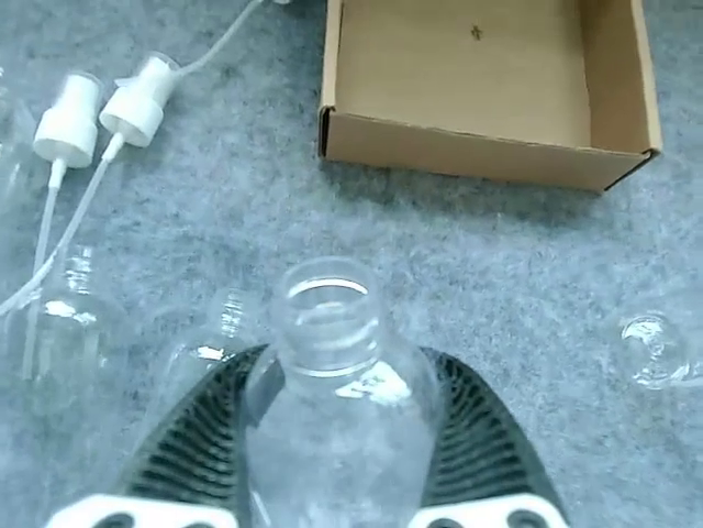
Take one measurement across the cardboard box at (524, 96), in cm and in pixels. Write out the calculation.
Actual size ≈ 15.7 cm
Endpoints: (321, 96), (656, 96)
Size in pixels = 656 - 321 = 335 px
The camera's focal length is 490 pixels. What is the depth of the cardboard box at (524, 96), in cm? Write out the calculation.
Distance from the camera = focal length * actual size / size in pixels = 490 * 15.7 / 335 = 23.0 cm
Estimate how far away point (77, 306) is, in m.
0.209
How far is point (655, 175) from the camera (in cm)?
27.3
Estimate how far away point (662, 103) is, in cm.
29.0
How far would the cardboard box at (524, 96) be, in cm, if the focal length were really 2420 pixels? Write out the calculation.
Distance from the camera = focal length * actual size / size in pixels = 2420 * 15.7 / 335 = 113.4 cm
